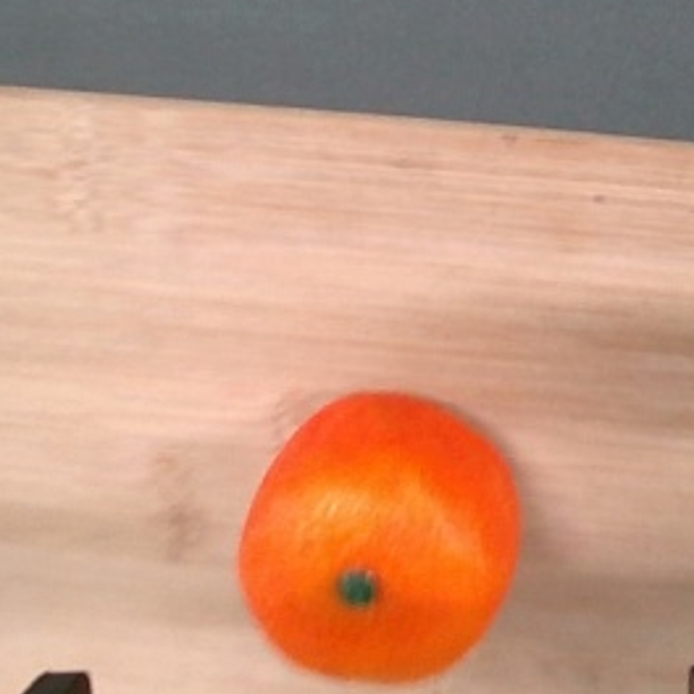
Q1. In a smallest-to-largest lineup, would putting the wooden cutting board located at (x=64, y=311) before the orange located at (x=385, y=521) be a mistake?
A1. yes

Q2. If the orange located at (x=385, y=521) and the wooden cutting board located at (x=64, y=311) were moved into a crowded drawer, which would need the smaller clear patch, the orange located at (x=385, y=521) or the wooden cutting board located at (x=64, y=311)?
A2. the orange

